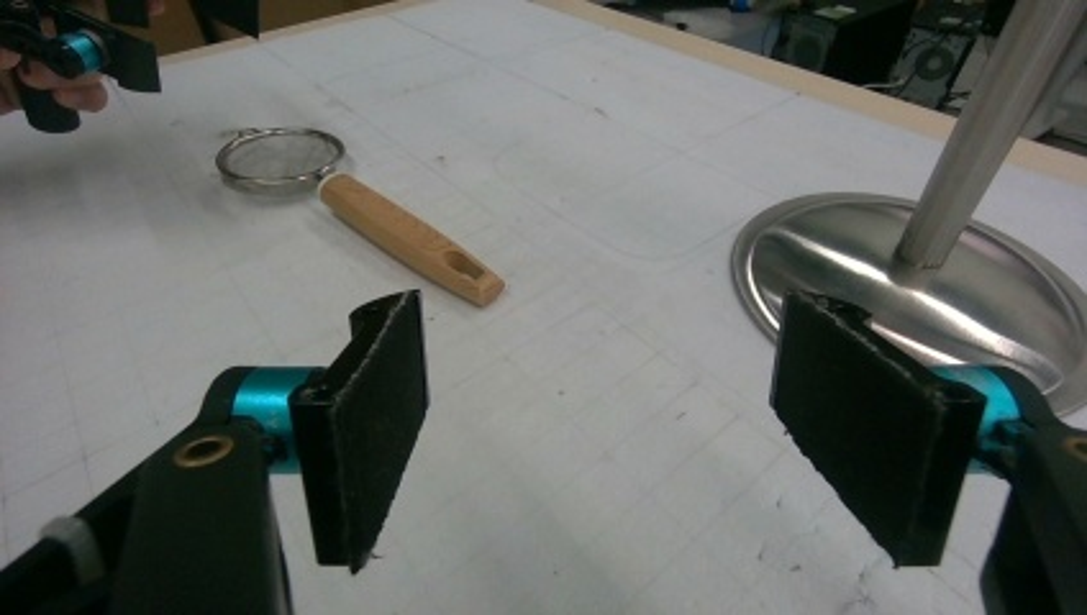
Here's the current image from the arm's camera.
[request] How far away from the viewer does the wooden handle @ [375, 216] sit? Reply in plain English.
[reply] It's roughly 27.0 centimeters from the lens.
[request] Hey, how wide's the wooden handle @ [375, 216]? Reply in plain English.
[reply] It measures about 2.1 centimeters.
